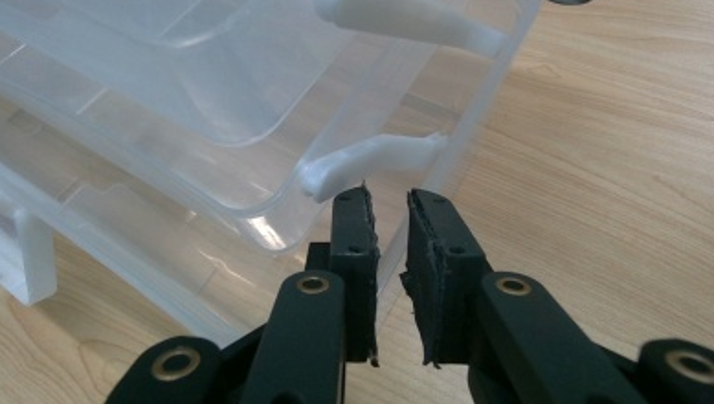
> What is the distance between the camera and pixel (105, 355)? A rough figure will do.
0.20 m
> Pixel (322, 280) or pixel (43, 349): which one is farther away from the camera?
pixel (43, 349)
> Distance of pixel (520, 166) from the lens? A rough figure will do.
0.23 m
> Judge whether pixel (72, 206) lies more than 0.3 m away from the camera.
no
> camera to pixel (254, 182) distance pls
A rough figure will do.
0.24 m
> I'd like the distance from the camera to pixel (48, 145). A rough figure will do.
0.26 m
